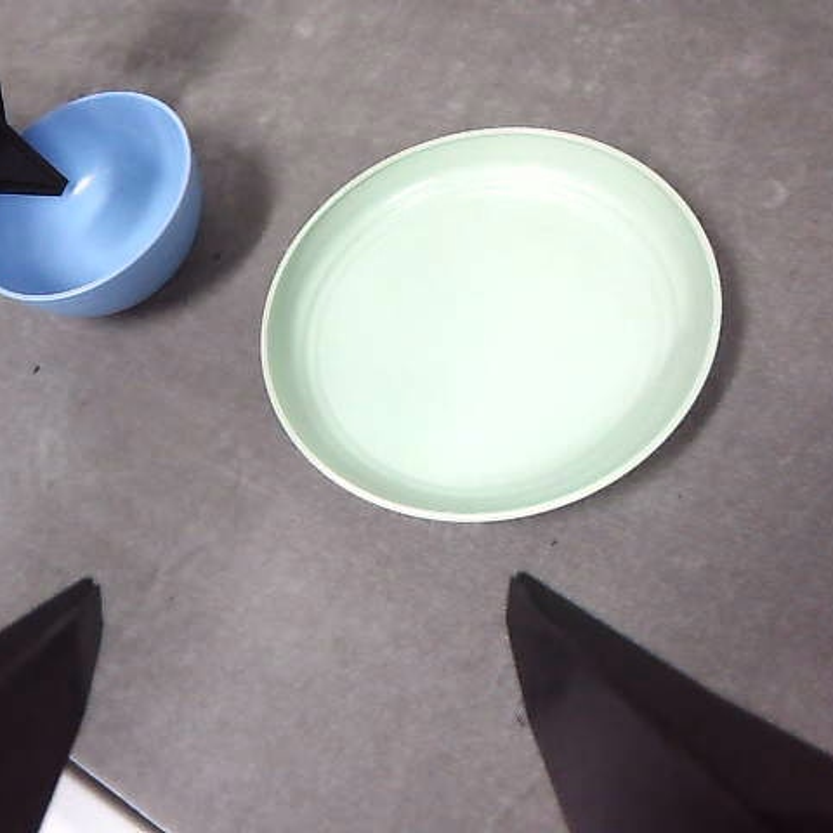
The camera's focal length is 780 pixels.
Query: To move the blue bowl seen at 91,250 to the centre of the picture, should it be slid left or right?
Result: right
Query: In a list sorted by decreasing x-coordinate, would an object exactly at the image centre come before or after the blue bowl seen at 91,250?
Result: before
